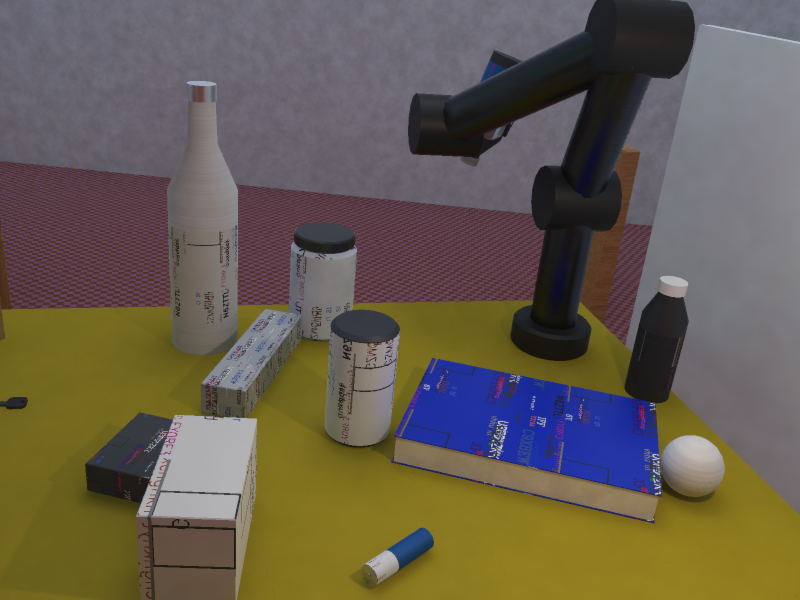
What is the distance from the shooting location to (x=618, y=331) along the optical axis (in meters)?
2.917

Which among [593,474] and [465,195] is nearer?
[593,474]

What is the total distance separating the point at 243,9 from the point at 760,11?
2456mm

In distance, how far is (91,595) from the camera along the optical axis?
575 mm

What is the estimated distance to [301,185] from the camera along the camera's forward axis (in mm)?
4161

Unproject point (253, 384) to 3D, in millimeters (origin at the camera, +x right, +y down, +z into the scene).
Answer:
(-149, 86, 805)

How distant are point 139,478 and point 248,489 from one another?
105 millimetres

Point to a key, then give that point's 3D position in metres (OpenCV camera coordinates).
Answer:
(15,403), at (-0.381, 0.103, 0.784)

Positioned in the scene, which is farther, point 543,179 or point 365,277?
point 365,277

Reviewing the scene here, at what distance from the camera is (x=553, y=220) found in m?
0.908

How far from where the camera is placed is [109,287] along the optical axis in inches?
113.05

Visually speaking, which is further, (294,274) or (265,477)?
(294,274)

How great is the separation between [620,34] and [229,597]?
0.603m

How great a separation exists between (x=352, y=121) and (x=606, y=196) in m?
3.240

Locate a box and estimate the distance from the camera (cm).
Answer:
(251, 365), 83.0 cm

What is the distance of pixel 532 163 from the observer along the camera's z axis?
13.314 ft

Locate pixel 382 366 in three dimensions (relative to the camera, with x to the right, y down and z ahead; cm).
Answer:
(-1.6, 6.2, 73.7)

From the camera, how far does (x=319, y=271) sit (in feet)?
3.032

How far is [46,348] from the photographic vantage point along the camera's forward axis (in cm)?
89.4
